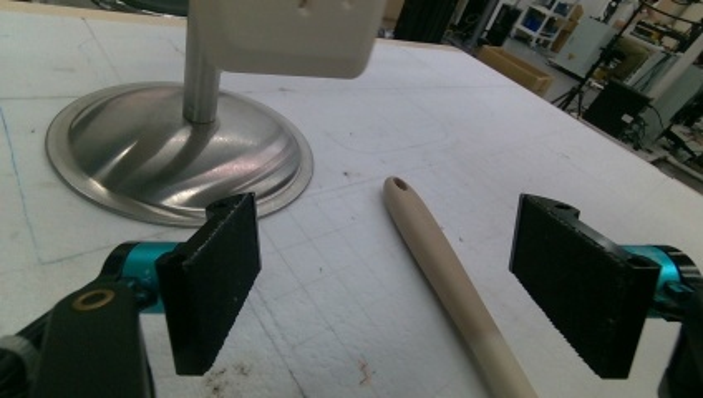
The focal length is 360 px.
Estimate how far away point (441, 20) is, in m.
2.062
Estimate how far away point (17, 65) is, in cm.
23.5
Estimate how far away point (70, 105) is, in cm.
21.8
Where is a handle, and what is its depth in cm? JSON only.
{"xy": [418, 228], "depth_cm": 21.6}
